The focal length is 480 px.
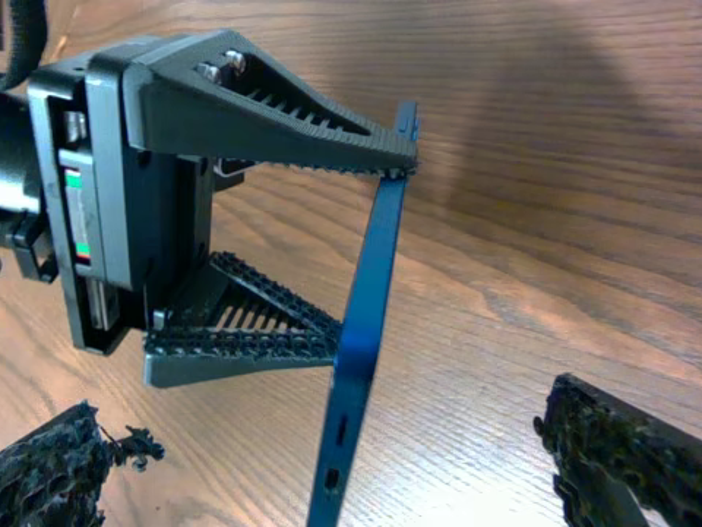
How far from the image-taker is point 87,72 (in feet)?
0.343

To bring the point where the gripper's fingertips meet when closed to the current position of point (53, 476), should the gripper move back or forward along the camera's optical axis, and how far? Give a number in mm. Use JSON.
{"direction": "back", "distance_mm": 17}

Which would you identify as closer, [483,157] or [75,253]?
[75,253]

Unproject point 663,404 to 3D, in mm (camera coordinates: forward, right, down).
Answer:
(210, 130, 59)

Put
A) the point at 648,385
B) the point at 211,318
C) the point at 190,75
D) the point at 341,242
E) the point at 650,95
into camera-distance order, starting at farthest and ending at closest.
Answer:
the point at 341,242 → the point at 650,95 → the point at 648,385 → the point at 211,318 → the point at 190,75

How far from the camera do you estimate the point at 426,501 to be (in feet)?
0.823

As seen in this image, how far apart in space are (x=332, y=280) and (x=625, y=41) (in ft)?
0.677

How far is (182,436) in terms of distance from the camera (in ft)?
1.176

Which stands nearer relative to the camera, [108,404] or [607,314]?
[607,314]

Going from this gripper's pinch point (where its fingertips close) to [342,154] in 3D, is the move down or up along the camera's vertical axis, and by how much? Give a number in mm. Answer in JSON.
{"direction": "up", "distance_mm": 64}

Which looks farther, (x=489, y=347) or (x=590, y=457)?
(x=489, y=347)

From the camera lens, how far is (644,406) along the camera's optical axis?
0.214 meters

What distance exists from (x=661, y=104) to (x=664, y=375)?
12.6cm

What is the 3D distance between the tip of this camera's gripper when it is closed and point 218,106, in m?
0.080

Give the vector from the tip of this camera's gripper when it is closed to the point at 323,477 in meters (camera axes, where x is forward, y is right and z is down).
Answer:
(0.003, 0.004, 0.010)

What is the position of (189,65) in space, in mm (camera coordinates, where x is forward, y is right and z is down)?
(117, -41, -51)

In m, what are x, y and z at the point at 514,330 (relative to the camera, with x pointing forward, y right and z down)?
(0.249, 0.082, 0.034)

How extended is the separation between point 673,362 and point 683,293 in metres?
0.030

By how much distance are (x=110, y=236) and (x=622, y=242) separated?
0.722 ft

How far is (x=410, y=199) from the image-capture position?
30.0 centimetres

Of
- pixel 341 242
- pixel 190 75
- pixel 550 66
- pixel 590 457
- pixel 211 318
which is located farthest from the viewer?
pixel 341 242

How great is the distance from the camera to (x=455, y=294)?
0.270 m

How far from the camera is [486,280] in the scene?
0.263m

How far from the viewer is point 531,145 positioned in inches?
10.52

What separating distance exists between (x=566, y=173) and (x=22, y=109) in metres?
0.243

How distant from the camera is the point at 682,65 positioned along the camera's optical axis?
23.7 cm

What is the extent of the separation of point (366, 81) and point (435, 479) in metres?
0.262
